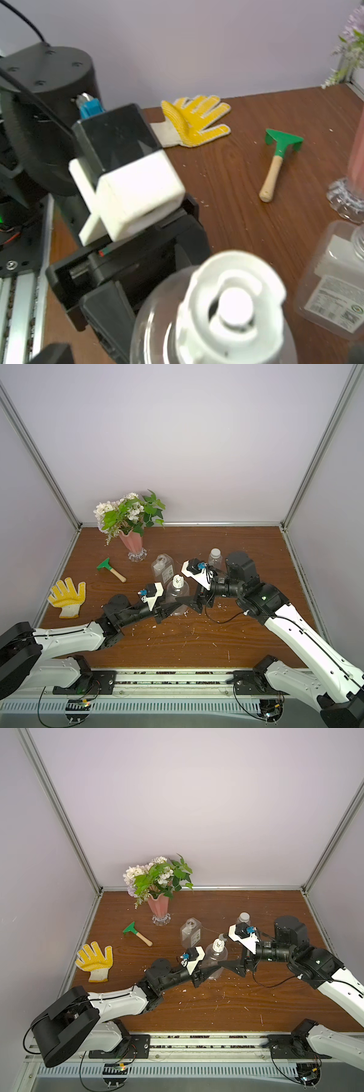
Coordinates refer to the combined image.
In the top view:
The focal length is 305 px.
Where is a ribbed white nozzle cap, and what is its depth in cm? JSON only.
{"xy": [231, 317], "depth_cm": 8.0}
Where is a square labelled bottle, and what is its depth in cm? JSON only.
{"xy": [353, 284], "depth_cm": 31.6}
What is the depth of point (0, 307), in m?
0.409
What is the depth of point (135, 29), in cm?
63.3
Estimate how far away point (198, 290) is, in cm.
8.6
